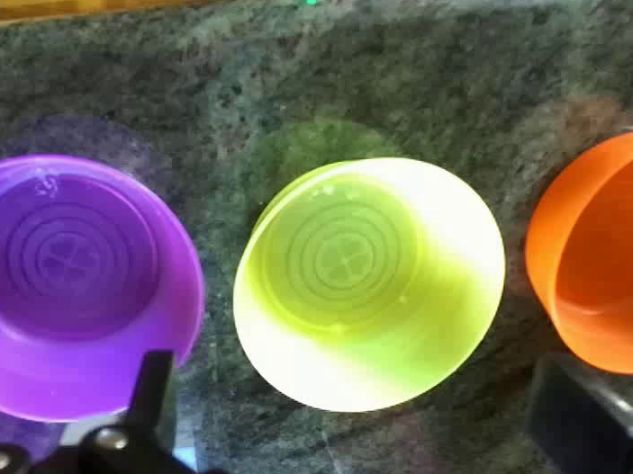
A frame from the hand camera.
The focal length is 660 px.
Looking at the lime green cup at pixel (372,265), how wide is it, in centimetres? Around 11.8 cm, I'd say.
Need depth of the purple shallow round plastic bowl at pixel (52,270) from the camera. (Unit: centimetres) The purple shallow round plastic bowl at pixel (52,270) sits about 31.1 cm away.
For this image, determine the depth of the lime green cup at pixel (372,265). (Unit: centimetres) Depth: 32.9 cm.
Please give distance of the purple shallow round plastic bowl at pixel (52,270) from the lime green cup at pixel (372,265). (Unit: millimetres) Somewhere around 155 mm.
